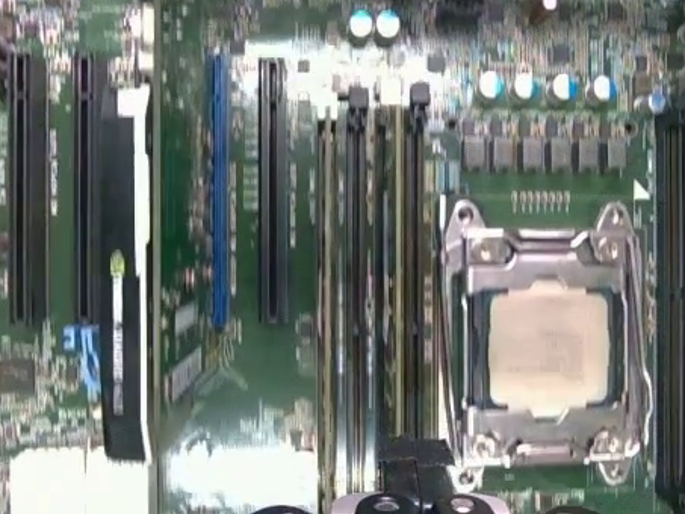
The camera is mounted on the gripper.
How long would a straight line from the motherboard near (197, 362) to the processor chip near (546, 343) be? approx 11.7cm
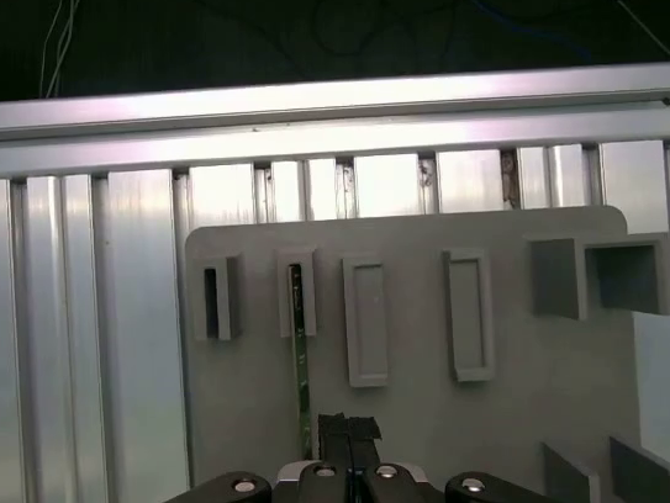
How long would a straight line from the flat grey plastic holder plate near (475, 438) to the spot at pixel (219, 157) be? approx 17.9cm
